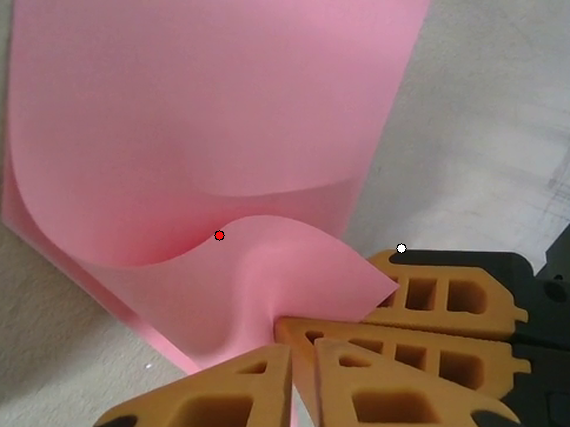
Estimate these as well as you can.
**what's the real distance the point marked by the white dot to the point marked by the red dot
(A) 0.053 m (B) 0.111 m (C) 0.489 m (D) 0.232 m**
B

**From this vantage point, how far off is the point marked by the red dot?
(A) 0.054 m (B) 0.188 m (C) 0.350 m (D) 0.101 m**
D

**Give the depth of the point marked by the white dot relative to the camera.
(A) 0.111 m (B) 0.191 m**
B

